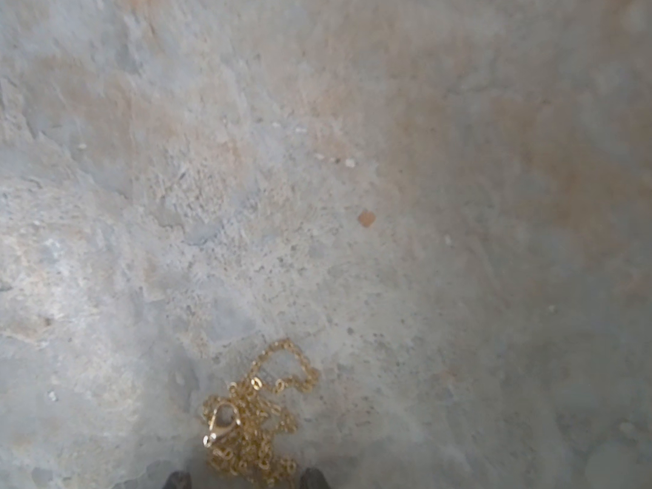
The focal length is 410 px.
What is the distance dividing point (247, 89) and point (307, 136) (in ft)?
0.057

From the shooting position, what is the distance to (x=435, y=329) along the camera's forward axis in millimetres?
104

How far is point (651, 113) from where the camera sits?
11.1 cm

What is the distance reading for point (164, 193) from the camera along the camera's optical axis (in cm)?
9.0

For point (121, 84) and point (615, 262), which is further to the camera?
point (615, 262)

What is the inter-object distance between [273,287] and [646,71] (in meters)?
0.096

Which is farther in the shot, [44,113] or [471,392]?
[471,392]

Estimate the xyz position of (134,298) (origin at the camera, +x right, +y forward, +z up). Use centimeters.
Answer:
(-4.6, 8.9, -1.2)

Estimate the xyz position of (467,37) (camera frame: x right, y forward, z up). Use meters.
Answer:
(0.030, 0.103, 0.044)

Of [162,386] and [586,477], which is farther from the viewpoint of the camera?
[586,477]

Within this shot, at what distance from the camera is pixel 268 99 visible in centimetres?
9.4

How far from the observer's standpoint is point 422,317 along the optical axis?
0.337 ft

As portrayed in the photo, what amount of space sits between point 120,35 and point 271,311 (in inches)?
2.72

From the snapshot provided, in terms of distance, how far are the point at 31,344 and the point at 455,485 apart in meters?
0.107

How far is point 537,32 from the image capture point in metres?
0.106

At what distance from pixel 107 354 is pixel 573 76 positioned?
4.87 inches

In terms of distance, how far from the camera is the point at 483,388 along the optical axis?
0.349 ft

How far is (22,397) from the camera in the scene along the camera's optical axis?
3.32 inches

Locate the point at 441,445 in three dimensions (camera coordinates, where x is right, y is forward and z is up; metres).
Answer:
(0.026, 0.105, -0.045)

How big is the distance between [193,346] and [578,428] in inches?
3.71

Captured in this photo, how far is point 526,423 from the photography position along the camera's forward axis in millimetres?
109
